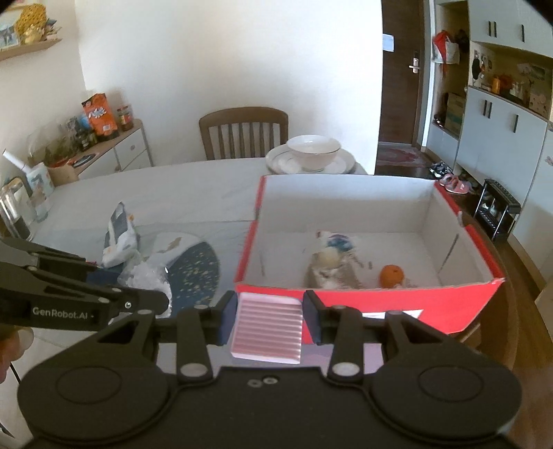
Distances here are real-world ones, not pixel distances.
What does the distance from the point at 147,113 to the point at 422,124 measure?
2883 mm

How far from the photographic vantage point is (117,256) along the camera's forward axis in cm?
38.9

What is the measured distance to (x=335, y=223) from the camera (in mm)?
418

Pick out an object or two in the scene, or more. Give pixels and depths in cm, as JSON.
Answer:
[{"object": "orange", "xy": [391, 275], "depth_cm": 31.3}, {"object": "pink ribbed card", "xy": [266, 327], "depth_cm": 13.1}]

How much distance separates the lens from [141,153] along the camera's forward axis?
1.266 metres

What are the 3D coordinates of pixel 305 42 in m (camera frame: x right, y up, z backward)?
(0.164, 0.917, -0.959)

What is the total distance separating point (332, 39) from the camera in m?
0.937

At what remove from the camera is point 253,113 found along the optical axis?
1.143 m

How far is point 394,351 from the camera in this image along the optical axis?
0.211ft

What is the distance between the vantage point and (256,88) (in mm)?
1127

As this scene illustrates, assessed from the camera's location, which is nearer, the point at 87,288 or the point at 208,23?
the point at 87,288

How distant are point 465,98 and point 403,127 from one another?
3.264 ft

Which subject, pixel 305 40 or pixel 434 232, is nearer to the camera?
pixel 434 232

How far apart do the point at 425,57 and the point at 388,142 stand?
122.6cm

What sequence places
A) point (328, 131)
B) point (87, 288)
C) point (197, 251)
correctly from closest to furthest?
1. point (87, 288)
2. point (197, 251)
3. point (328, 131)

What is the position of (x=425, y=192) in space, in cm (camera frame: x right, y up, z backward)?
(25.0, 7.1, -35.7)

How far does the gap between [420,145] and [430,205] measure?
2.940m

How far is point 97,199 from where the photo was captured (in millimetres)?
621
